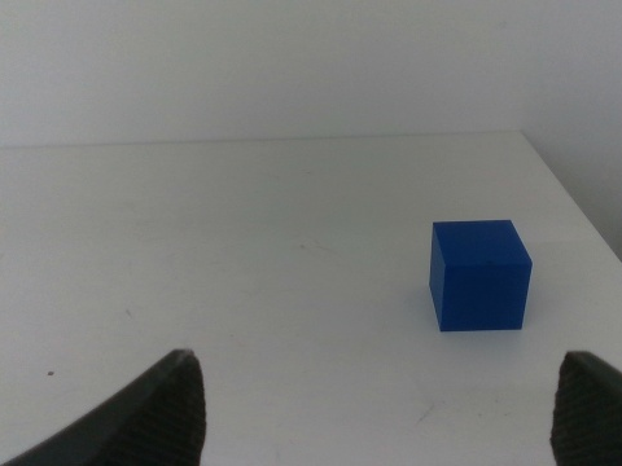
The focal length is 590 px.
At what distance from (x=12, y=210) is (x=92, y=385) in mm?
248

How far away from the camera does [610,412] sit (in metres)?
0.09

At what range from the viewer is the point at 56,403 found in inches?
13.16

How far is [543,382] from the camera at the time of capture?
1.052ft

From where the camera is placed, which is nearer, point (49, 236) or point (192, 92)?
point (49, 236)

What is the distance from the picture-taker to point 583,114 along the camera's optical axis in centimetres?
61.9

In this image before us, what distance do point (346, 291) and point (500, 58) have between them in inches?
13.25

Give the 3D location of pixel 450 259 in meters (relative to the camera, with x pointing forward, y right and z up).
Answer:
(0.341, 0.082, -0.016)

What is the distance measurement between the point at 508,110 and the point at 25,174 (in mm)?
493

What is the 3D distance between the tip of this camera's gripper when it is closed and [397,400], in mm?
211

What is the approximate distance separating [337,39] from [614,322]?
1.240 ft

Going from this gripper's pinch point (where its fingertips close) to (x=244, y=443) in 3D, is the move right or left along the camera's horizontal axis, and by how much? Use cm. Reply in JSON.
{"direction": "left", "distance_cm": 4.8}

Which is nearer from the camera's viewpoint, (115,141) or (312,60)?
(312,60)

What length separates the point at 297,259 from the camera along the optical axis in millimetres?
440

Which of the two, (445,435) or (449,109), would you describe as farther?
(449,109)

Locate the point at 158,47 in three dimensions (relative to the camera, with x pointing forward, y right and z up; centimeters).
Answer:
(59.9, -15.1, 18.6)

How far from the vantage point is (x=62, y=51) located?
23.85 inches

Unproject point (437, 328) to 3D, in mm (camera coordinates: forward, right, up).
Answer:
(365, 80, -60)

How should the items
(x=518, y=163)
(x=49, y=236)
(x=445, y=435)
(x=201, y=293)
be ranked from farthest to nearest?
(x=518, y=163), (x=49, y=236), (x=201, y=293), (x=445, y=435)

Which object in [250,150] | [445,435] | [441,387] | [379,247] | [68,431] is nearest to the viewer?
[68,431]

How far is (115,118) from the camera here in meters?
0.64

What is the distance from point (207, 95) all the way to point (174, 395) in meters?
0.56

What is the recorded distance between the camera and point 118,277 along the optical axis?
433mm

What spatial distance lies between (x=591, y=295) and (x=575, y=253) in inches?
2.12

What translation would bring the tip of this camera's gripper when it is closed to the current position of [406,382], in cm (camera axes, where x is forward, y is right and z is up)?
(21.0, 3.9, -5.3)

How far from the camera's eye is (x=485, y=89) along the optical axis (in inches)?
23.98

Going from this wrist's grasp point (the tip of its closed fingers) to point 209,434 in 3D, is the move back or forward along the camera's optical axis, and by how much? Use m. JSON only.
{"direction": "forward", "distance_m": 0.190}
